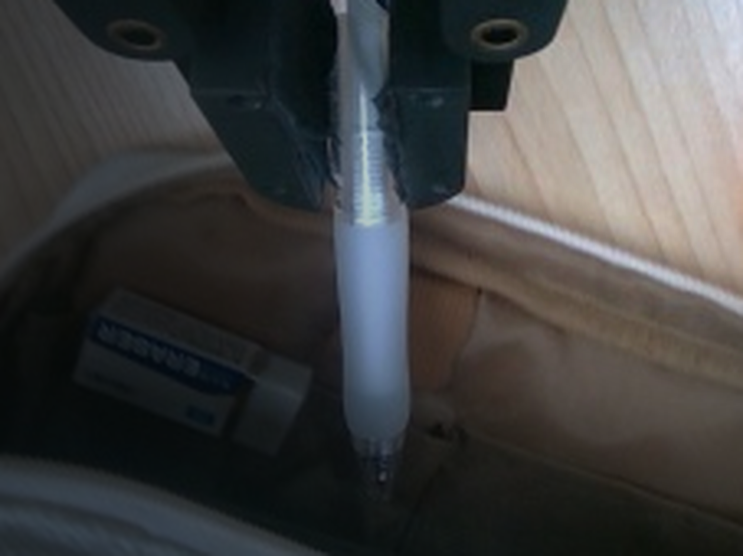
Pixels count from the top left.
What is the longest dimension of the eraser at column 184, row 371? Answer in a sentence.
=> I make the eraser at column 184, row 371 about 4.2 cm.
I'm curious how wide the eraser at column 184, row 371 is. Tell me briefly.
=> Approximately 1.9 cm.
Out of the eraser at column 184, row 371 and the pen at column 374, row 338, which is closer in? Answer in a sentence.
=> That's the pen.
